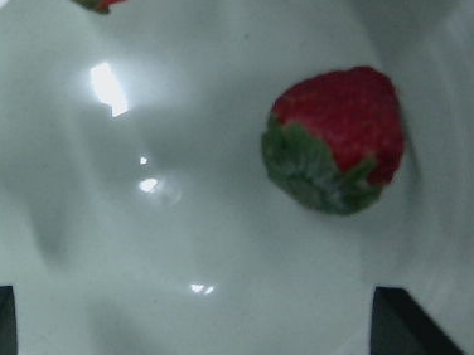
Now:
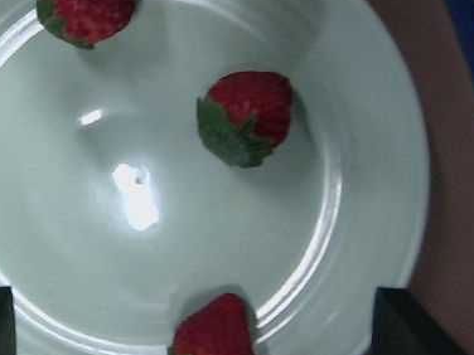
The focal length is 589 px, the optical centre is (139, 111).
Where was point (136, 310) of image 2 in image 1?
out of view
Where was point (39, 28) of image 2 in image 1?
out of view
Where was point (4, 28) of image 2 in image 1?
out of view
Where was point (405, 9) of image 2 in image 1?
out of view
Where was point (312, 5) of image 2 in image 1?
out of view
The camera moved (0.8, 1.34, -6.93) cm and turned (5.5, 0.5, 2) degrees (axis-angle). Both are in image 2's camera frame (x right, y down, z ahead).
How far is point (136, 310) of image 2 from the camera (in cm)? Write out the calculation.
In image 1: out of view, so can't triangulate
Depth: about 24.8 cm
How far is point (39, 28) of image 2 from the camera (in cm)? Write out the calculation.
In image 1: out of view, so can't triangulate
Depth: about 22.6 cm
